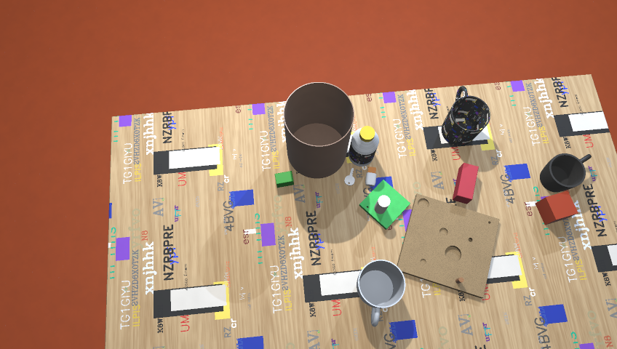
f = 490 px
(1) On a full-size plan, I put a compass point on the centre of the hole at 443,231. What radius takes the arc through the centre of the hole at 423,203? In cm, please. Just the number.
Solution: 7
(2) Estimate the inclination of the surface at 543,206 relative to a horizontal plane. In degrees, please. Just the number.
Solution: 90
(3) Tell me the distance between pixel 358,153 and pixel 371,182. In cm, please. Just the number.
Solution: 8
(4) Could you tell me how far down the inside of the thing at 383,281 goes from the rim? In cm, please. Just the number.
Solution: 8
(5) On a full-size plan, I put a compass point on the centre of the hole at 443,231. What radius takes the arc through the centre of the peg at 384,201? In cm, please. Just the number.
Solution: 14
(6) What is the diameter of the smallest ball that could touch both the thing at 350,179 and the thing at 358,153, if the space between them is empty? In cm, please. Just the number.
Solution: 1
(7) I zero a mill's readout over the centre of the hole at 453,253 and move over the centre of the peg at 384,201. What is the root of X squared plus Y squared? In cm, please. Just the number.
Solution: 18
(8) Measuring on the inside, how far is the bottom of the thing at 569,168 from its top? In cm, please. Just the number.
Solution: 5
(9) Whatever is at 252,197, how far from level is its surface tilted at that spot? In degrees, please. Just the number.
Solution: 0
